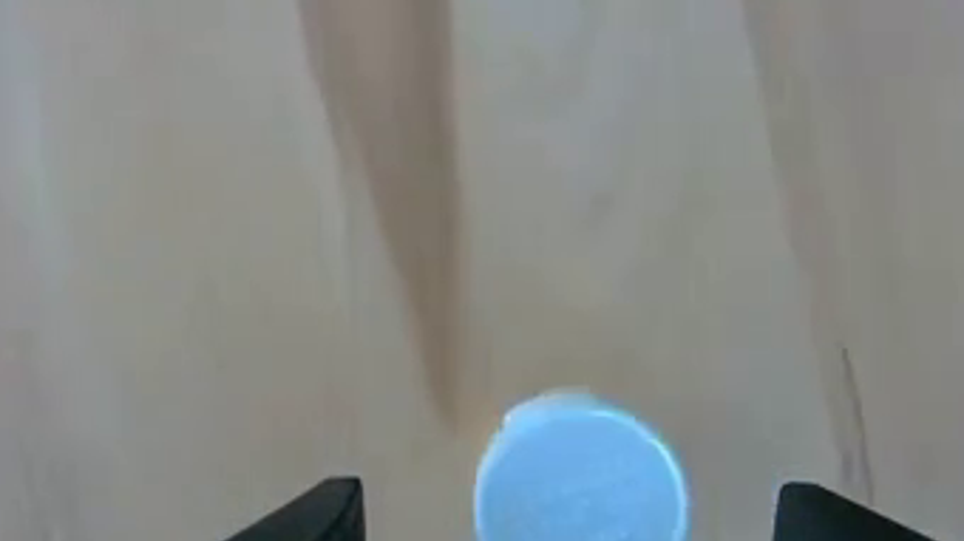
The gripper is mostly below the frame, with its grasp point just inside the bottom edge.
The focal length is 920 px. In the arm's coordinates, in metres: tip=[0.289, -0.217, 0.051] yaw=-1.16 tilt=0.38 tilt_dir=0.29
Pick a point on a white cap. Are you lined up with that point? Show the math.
White cap: pixel (579, 508)
Going straight down, the gripper lands at: (587, 524)
Gap right in the picture ~ -0.001 m
Gap up in the picture ~ 0.001 m
Picture right, in the arm's axes = (cos(yaw), sin(yaw)) = (cos(-1.16), sin(-1.16)) = (0.399, -0.917)
Picture up, in the arm's axes = (-sin(yaw), cos(yaw)) = (0.917, 0.399)
Move = gap right * picture right + gap up * picture up = -0.001 * (0.399, -0.917) + 0.001 * (0.917, 0.399) = (0.001, 0.001) m
Target = tip + move = (0.289, -0.217) + (0.001, 0.001) = (0.290, -0.216) m
Distance to move = sqrt(0.001**2 + 0.001**2) = 0.001 m
Lined up (within 0.02 m)? 0.001 < 0.02, so yes
